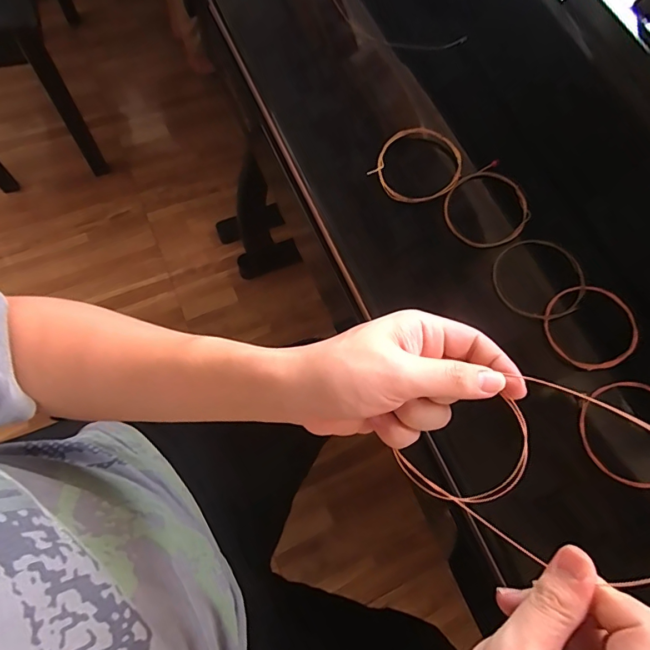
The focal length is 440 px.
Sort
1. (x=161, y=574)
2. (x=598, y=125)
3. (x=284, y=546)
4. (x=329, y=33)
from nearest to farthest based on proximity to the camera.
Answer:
(x=161, y=574) → (x=598, y=125) → (x=284, y=546) → (x=329, y=33)

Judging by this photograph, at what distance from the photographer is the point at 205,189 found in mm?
1284

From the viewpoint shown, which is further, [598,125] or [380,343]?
[598,125]

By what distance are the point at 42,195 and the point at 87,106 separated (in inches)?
15.20

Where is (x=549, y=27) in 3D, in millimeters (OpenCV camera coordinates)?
(231, -307, 454)

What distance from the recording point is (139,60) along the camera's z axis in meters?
1.447

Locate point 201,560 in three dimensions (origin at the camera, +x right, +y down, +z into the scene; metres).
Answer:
(-0.104, 0.197, 0.369)

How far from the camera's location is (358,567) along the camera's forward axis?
0.967 m

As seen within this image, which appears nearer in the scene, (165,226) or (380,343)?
(380,343)

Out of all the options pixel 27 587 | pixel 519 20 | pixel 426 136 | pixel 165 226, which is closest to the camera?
pixel 27 587

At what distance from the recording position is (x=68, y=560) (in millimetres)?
236

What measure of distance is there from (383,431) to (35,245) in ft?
4.188

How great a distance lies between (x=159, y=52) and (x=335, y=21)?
2.396 ft

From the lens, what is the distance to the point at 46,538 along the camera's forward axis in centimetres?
23.4

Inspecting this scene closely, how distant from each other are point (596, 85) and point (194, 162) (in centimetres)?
108.4

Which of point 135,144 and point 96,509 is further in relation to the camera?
point 135,144

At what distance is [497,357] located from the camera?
24.7 cm

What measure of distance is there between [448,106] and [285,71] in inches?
57.37

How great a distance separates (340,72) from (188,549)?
5.564ft

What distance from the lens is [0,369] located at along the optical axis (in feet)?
0.887

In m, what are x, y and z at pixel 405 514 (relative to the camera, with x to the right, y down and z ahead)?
(0.184, 0.433, 1.010)

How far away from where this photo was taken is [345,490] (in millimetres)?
1026

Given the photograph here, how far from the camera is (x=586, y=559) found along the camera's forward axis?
0.647 ft
